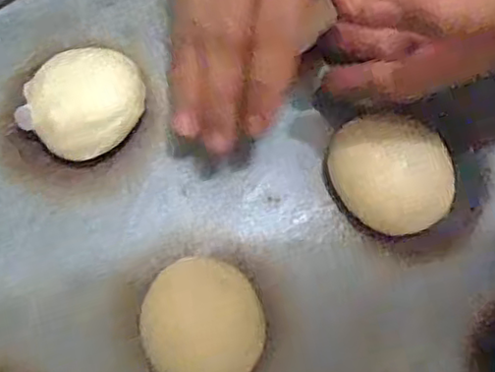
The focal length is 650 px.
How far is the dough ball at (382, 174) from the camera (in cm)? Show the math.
Opposite edges: (326, 169), (454, 169)
Physical span ≈ 6.3 cm
Span in the image = 454 − 326 = 128 px
Depth = focal length × physical span ÷ span in the image = 650 × 6.3 ÷ 128 = 32.0 cm
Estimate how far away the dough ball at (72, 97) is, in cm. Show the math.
Opposite edges: (14, 111), (144, 110)
Physical span ≈ 6.6 cm
Span in the image = √((144 − 14)² + (111 − 110)²) = 130 px
Depth = focal length × physical span ÷ span in the image = 650 × 6.6 ÷ 130 = 33.0 cm
